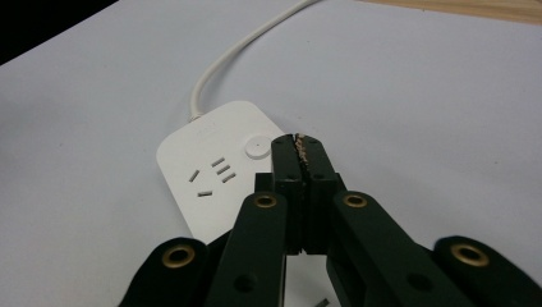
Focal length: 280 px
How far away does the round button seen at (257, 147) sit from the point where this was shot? The range from the camera to the round button seen at (257, 147) is 15.1 centimetres.
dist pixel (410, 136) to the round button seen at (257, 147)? Pixel (410, 136) and the round button seen at (257, 147) are 10.1 centimetres apart.
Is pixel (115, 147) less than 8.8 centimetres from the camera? no
